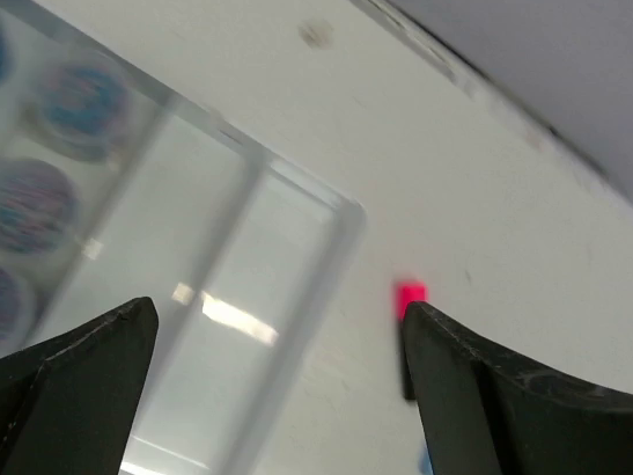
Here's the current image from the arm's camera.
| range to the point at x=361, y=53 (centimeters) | 43.3 |
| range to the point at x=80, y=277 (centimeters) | 30.7 |
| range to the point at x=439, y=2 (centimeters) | 43.8 |
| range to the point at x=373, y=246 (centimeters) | 41.1 |
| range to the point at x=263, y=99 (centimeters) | 38.6 |
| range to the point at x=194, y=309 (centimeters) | 33.8 |
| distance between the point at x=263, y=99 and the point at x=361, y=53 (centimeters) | 11.3 |
